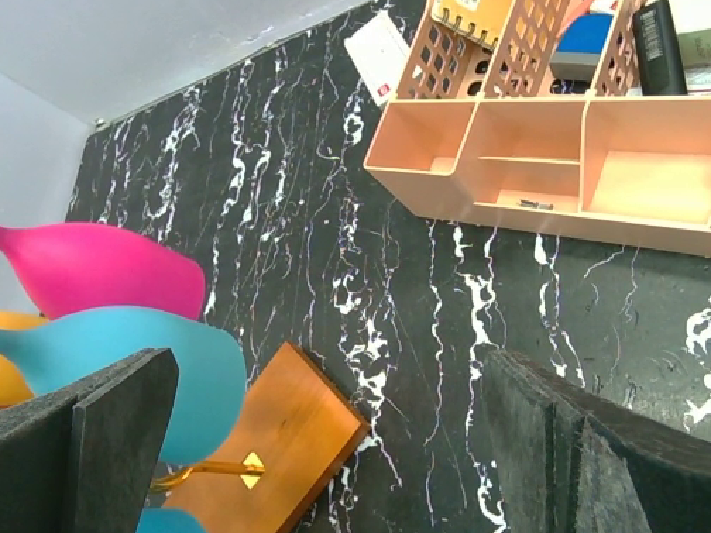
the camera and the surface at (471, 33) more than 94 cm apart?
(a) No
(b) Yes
(a)
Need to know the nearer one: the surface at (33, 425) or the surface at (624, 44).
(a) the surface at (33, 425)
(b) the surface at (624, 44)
(a)
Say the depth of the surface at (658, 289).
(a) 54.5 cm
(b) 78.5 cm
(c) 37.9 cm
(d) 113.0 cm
(c)
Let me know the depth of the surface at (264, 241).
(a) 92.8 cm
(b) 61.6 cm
(b)
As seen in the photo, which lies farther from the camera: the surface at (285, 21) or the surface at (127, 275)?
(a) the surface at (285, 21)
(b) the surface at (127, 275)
(a)
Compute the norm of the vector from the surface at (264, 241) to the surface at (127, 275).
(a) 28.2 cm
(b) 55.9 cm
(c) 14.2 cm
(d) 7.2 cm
(a)
